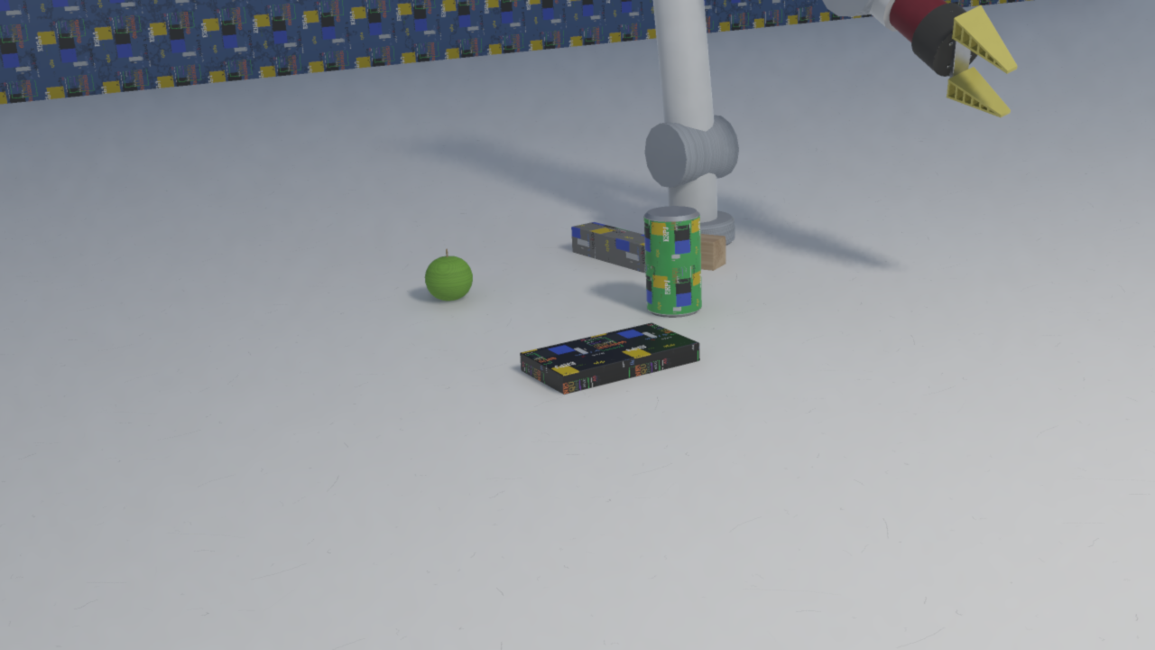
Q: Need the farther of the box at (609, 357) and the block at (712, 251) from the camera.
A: block
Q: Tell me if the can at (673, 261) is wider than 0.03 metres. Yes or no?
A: Yes
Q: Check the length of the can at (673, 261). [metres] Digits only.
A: 0.13
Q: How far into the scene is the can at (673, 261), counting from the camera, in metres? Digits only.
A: 1.53
